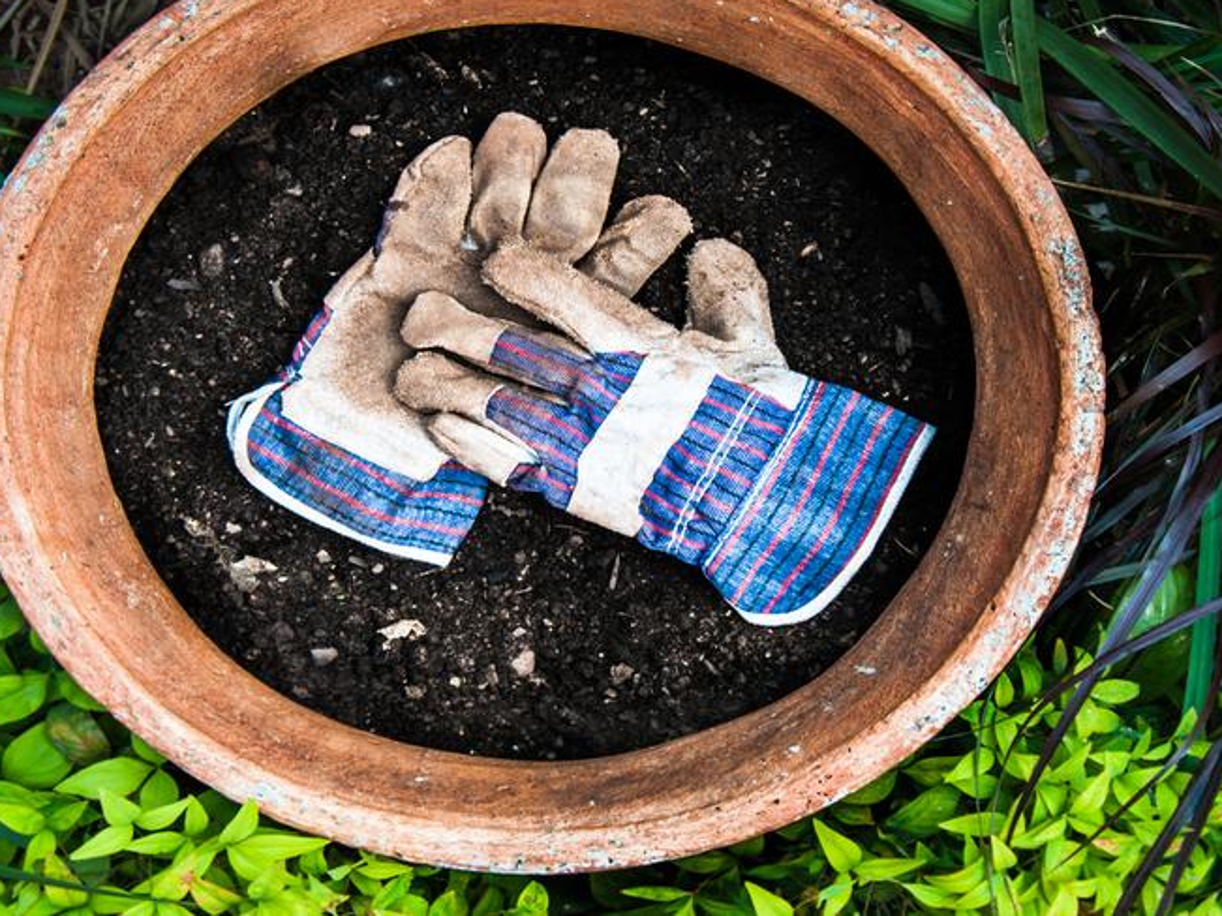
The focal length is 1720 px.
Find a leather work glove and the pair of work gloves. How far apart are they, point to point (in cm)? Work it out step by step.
Leather work glove: pixel (669, 425), depth ≈ 74.2 cm
Pair of work gloves: pixel (573, 383), depth ≈ 74.7 cm
Difference in the image plane ≈ 4.5 cm
Depth difference = 74.7 - 74.2 = 0.5 cm
Straight-line distance = √(difference in the image plane² + depth difference²) = √(4.5² + 0.5²) = 4.5 cm
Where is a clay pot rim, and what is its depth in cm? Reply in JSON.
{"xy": [455, 804], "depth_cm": 71.1}
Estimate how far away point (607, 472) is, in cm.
74.7
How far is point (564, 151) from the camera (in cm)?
78.3
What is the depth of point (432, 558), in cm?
77.0
